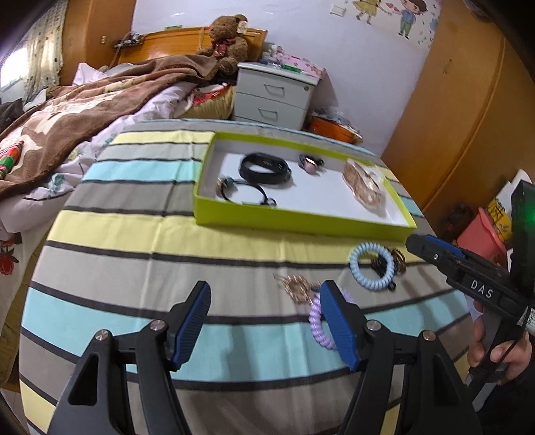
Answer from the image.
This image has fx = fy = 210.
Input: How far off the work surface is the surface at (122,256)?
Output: 0.0 centimetres.
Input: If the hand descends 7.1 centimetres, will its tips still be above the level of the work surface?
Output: No.
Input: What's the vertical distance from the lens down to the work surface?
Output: 15.5 centimetres.
